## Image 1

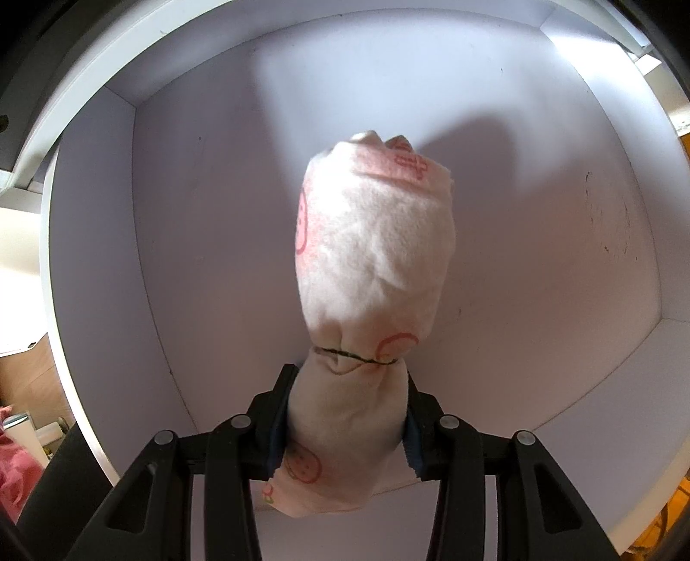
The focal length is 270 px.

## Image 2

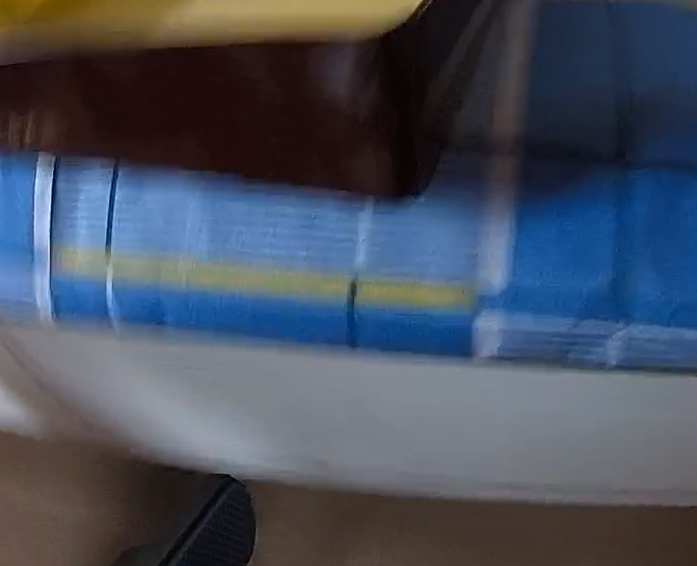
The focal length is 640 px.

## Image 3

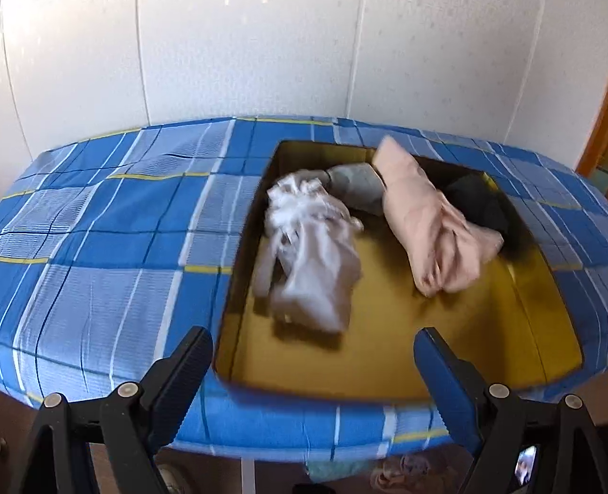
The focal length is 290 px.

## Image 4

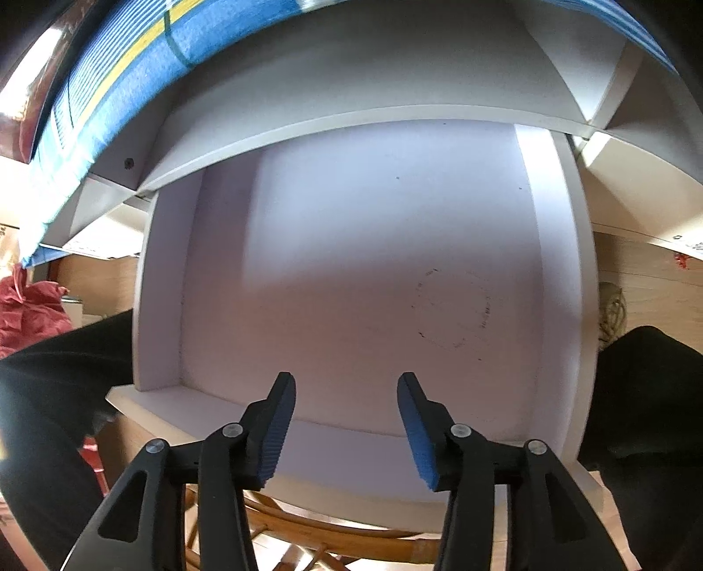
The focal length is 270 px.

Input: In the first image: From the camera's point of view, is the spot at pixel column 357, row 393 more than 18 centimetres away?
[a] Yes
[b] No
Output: [b]
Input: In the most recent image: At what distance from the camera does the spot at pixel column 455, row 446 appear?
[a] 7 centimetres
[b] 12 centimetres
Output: [a]
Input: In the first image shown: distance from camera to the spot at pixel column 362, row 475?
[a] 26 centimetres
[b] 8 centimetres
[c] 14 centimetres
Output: [b]
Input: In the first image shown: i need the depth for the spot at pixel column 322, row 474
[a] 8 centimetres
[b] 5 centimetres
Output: [a]
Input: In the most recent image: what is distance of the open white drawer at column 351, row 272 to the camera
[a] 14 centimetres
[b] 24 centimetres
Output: [b]
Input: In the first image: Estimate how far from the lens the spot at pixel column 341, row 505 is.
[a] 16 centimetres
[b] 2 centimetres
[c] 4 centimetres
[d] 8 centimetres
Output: [d]
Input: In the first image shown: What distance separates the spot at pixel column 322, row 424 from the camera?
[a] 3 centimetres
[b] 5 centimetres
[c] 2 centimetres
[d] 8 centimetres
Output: [d]
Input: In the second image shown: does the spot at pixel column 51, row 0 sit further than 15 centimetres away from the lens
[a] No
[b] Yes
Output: [b]
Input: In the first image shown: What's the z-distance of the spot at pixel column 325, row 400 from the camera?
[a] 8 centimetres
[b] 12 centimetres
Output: [a]
